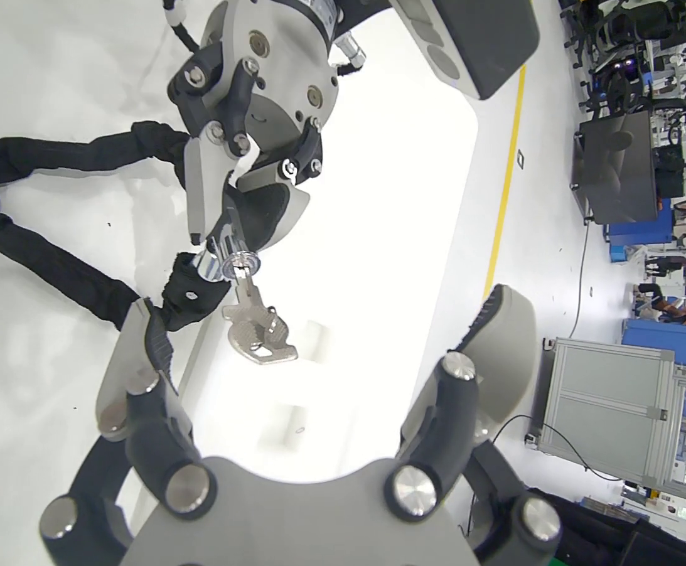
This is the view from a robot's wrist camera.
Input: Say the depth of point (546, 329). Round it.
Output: 287 cm
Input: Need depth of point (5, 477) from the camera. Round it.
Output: 18 cm
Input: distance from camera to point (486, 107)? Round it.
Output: 204 cm
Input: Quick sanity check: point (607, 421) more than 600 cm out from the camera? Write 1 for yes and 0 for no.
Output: 0
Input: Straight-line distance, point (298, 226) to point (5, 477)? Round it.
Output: 33 cm
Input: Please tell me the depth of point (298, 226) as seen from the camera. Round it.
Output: 33 cm
